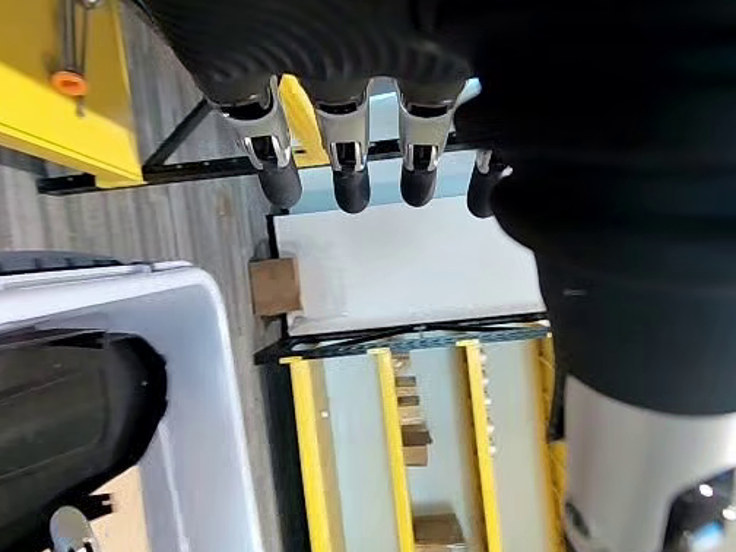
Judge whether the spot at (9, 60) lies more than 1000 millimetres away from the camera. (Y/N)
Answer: N
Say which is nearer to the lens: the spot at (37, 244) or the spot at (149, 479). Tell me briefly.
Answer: Closer: the spot at (149, 479)
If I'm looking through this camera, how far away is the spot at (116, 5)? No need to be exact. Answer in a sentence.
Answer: It's roughly 717 millimetres from the lens.
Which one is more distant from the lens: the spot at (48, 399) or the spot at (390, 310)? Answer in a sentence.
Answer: The spot at (390, 310) is further.
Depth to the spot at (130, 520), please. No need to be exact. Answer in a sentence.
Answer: The depth is 381 millimetres.
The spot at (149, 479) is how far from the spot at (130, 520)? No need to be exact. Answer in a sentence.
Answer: It comes to 48 millimetres.
